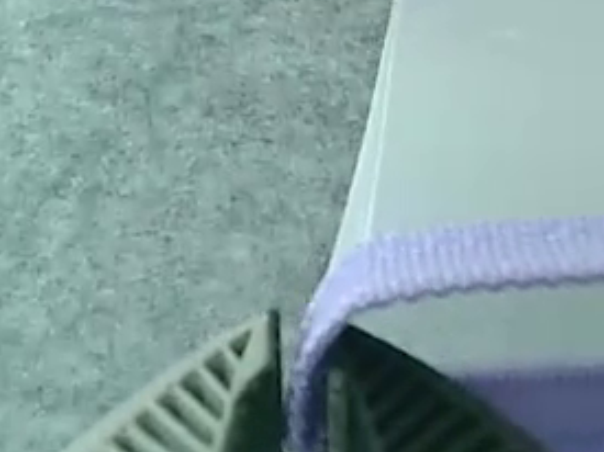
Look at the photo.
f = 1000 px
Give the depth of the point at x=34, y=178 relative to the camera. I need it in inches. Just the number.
8.6

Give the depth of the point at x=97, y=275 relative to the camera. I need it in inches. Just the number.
8.4

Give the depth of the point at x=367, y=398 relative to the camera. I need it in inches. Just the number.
4.5

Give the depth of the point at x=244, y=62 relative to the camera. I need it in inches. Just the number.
9.2

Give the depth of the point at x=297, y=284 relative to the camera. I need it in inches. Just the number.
8.5

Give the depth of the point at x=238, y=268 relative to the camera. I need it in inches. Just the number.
8.6

